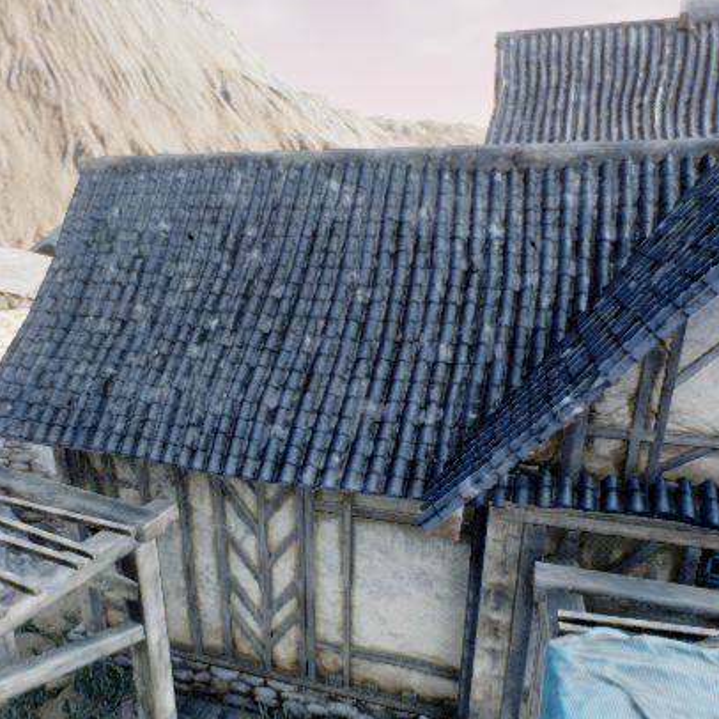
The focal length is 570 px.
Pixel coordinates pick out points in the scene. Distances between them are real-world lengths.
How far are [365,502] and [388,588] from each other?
103 cm

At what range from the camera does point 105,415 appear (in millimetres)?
5935

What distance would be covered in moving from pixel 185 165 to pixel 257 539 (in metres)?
4.81

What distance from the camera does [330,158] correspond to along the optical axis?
6.99m

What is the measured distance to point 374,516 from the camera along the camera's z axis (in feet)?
18.6

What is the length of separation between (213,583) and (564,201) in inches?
228

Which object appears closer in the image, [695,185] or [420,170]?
[695,185]

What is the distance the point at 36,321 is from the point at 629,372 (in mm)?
6517

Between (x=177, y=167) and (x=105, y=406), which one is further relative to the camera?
(x=177, y=167)

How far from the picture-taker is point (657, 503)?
458 cm

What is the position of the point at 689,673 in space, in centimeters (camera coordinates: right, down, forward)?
(200, 191, 335)

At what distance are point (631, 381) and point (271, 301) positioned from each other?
3.71 metres

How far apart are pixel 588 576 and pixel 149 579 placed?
13.0 feet

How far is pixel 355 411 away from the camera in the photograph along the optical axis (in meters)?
5.57

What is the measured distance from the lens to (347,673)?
6.23 m

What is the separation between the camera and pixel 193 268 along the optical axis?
6.76m

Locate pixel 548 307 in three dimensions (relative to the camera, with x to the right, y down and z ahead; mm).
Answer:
(1853, -491, 5740)

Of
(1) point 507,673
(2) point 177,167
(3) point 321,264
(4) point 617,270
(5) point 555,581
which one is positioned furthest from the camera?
(2) point 177,167

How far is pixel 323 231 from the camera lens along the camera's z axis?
6613mm

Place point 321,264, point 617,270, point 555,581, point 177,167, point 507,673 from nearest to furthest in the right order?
point 555,581
point 507,673
point 617,270
point 321,264
point 177,167

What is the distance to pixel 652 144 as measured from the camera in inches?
242

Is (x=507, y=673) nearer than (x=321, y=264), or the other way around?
(x=507, y=673)

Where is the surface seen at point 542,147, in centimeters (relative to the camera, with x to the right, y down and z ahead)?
(196, -224, 641)
